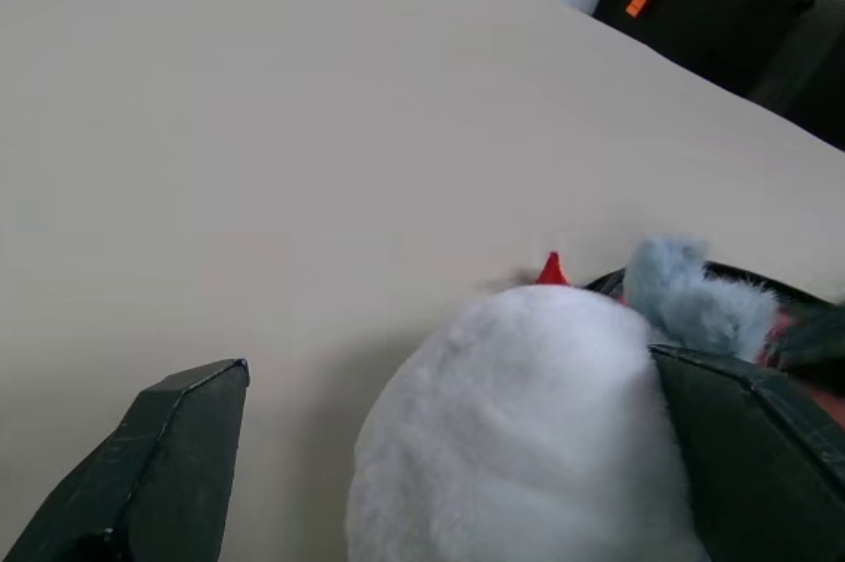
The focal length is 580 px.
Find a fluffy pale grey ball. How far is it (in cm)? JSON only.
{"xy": [535, 465], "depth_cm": 9.0}
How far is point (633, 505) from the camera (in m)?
0.09
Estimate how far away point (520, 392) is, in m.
0.10
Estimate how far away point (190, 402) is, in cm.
7.9
